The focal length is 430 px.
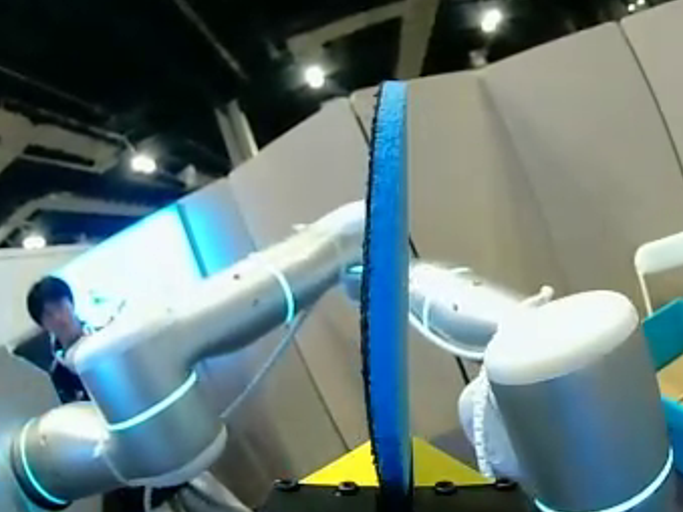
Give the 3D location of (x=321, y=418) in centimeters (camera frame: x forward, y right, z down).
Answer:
(217.1, -12.4, 86.8)

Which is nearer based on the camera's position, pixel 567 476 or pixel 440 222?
pixel 567 476

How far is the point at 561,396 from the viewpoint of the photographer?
0.181 m

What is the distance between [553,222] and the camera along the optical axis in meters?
1.903

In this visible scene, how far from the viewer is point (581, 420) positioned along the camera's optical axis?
17.8 centimetres

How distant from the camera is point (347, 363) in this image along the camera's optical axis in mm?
2024

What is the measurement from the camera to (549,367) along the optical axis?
185 mm

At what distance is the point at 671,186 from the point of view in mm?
1600

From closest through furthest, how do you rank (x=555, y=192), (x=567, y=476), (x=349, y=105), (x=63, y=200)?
1. (x=567, y=476)
2. (x=349, y=105)
3. (x=555, y=192)
4. (x=63, y=200)

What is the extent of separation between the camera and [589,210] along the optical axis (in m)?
1.813

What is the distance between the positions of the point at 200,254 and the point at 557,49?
2.055 m

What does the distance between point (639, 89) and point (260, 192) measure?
1955 mm

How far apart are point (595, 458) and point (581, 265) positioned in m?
2.003

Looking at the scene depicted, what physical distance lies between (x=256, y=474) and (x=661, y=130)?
2761 millimetres

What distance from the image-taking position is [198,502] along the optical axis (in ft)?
4.532

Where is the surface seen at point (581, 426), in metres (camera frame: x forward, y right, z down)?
(0.178, 0.120, 0.086)

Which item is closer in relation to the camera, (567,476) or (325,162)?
(567,476)
